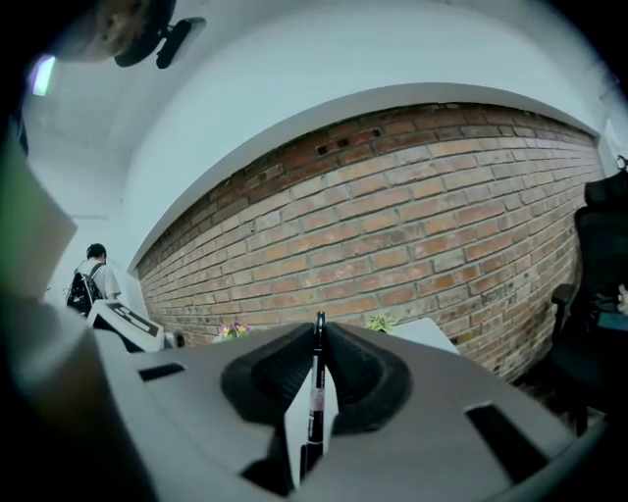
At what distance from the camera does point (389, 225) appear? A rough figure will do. 417mm.
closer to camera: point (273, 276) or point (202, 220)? Point (273, 276).
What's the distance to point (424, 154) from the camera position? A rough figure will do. 372mm.
